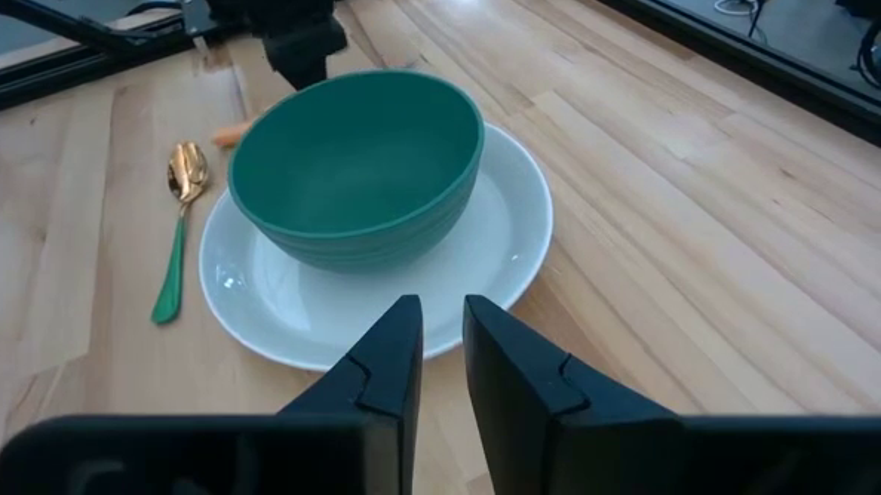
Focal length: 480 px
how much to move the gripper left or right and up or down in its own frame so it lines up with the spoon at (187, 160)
0.191 meters to the left and 0.030 meters down.
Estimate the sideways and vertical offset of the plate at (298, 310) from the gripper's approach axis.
0.075 meters to the left and 0.093 meters down.
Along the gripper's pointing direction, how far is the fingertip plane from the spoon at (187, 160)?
0.298 meters.
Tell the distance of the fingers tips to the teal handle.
0.273 meters.
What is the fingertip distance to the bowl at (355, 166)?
0.252 meters.
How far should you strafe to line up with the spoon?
0.191 meters to the left.
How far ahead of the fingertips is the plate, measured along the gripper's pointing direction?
0.162 meters.
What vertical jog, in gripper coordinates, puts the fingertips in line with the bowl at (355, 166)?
0.024 meters down.
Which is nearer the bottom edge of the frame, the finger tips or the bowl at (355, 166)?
The finger tips.
